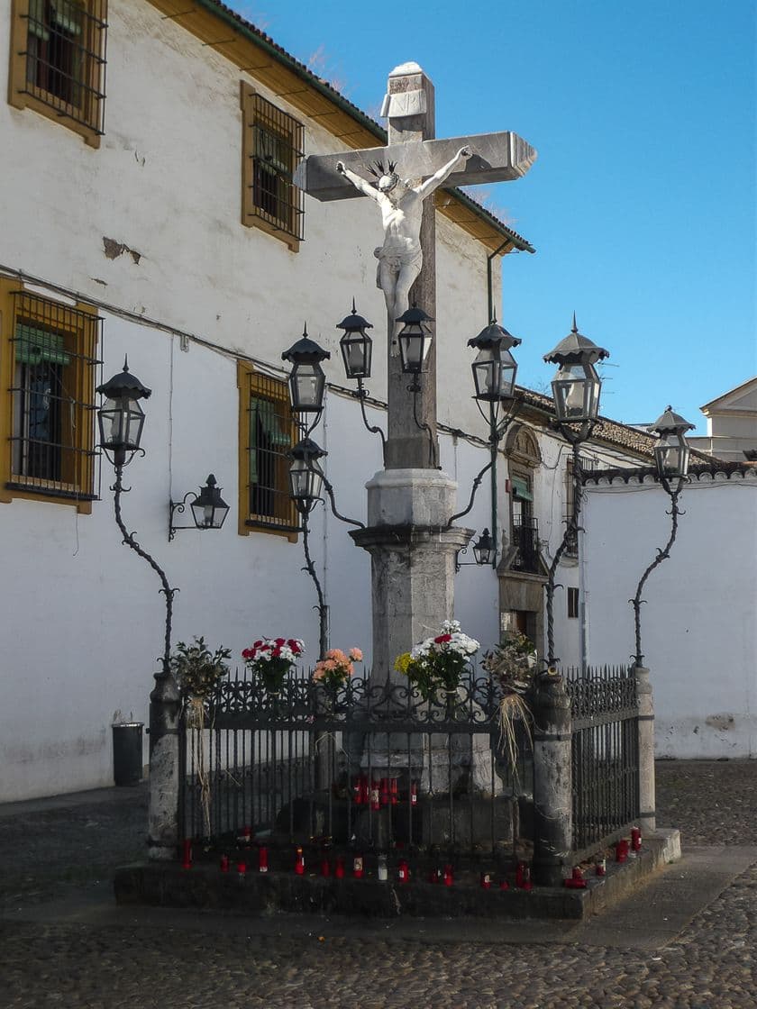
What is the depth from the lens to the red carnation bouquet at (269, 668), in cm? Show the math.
Opposite edges: (241, 653), (304, 653)
Real size across the view ≈ 34.0 cm
Size in pixels = 304 - 241 = 63 px
Focal length ≈ 1290 px
Depth = focal length · real size / size in pixels = 1290 · 34.0 / 63 = 696.2 cm
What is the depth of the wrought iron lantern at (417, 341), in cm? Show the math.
Opposite edges: (414, 306), (416, 376)
Real size across the view ≈ 39.3 cm
Size in pixels = √((416 - 414)² + (376 - 306)²) = 70 px
Depth = focal length · real size / size in pixels = 1290 · 39.3 / 70 = 724.2 cm
